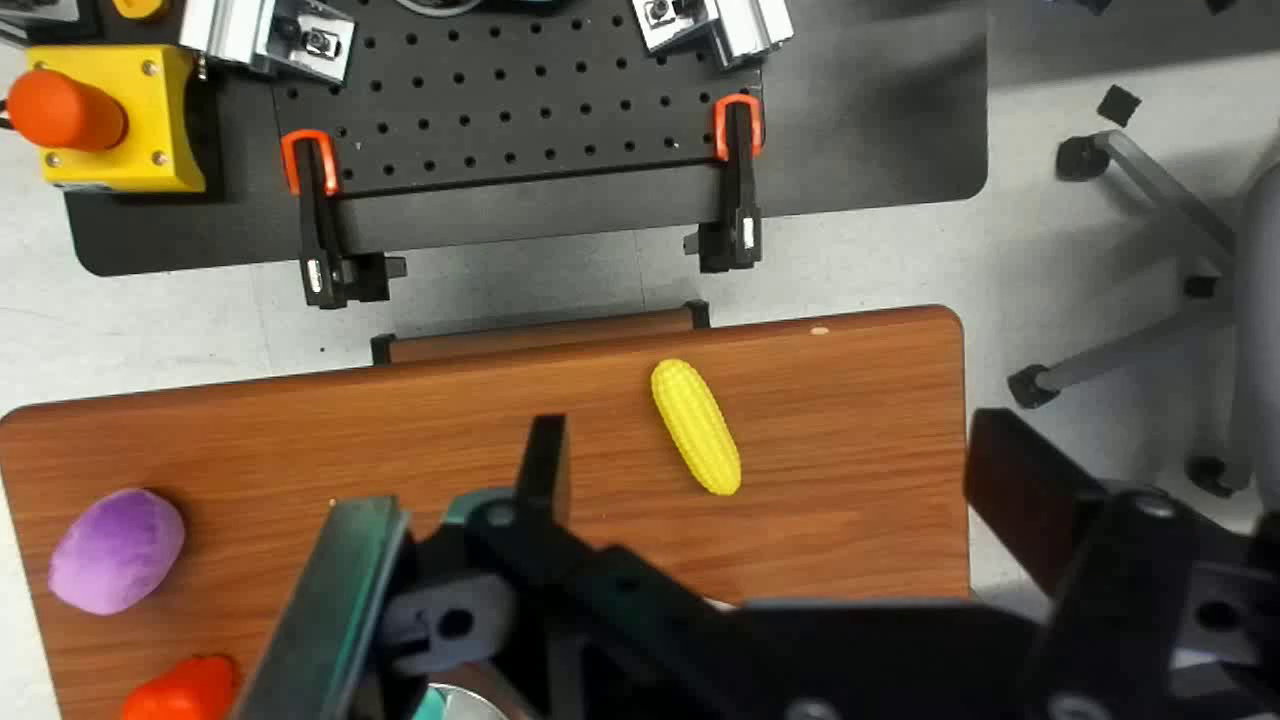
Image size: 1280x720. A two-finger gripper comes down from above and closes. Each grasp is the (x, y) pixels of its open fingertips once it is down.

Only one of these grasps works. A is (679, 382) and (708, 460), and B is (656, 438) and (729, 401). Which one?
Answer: B

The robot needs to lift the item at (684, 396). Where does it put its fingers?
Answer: [[655, 441], [732, 402]]

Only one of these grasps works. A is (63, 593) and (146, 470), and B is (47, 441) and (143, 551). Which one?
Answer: A

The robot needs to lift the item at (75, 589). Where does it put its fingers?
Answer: [[79, 493], [174, 598]]

